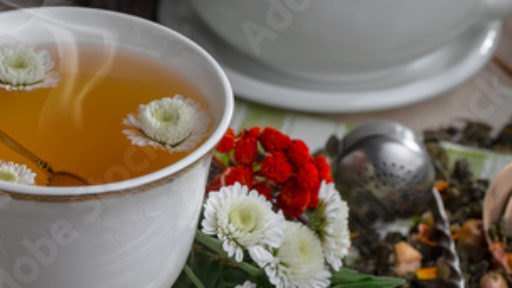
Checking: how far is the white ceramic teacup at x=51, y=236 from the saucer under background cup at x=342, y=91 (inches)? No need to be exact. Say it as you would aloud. Ten inches.
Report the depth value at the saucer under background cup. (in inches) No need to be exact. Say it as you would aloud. Twenty-three inches.
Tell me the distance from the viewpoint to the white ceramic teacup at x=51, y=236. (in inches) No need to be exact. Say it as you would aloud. Fifteen inches.
